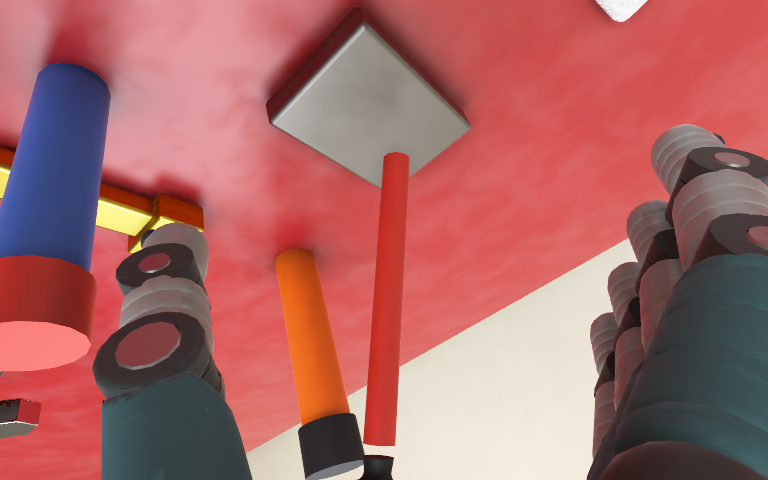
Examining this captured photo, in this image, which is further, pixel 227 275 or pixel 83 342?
pixel 227 275

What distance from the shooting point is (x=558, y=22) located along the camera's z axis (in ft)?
0.795

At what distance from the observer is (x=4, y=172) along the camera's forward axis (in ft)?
0.682

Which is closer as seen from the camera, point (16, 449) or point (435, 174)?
point (435, 174)

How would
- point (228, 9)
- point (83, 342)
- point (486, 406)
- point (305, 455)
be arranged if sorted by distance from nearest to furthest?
point (83, 342) < point (228, 9) < point (305, 455) < point (486, 406)

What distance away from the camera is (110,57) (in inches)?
7.60

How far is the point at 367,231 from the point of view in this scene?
35.1cm

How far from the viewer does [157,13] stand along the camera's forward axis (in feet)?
0.604

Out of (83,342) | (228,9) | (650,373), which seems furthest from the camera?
(228,9)

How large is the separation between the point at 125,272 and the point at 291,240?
21.3 centimetres

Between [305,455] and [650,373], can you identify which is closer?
[650,373]

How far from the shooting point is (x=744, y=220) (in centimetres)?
7.5

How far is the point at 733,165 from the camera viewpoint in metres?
0.093

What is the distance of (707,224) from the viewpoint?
80 millimetres

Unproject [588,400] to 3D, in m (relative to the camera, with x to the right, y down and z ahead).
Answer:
(0.298, 0.234, 0.639)

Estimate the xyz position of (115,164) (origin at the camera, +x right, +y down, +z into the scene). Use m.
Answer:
(-0.145, -0.041, 0.237)

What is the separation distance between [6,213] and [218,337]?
0.990 ft

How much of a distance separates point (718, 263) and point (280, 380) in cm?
55.4

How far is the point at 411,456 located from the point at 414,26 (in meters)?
0.759

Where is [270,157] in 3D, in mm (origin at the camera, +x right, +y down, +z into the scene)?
(-68, -49, 263)

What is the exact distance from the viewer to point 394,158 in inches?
8.66

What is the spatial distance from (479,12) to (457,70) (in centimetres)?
3.3

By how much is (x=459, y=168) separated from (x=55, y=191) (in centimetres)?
24.1
